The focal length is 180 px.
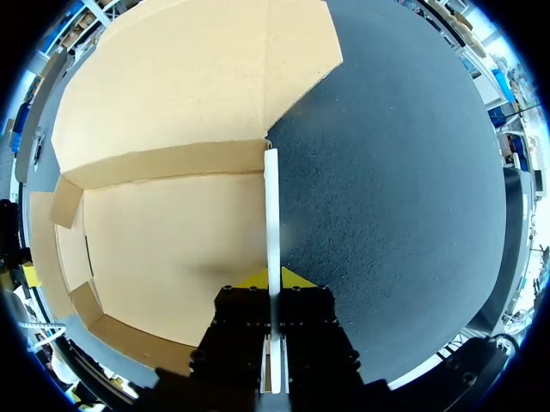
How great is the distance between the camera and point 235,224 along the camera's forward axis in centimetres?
10.8

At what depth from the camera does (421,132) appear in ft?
0.368

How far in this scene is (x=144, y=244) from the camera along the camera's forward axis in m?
0.106

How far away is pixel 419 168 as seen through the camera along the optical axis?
11.2 cm

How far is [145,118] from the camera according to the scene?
4.18 inches

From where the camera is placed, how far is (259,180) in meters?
0.108

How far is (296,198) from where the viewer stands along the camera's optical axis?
10.9 centimetres

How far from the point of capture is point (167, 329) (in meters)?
0.106

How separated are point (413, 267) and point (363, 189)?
0.082m

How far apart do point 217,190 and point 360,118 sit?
0.111 m

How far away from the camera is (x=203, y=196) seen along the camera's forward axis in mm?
107

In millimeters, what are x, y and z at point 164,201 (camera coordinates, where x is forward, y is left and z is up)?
(107, 77, 3)

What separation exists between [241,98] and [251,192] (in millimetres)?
67

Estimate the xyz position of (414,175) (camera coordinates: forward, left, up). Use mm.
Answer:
(111, -109, 24)

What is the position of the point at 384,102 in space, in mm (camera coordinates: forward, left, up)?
(111, -89, 85)

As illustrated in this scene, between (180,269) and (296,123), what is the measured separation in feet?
0.413

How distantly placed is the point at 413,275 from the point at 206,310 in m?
0.165

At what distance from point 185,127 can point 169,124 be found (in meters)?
0.015
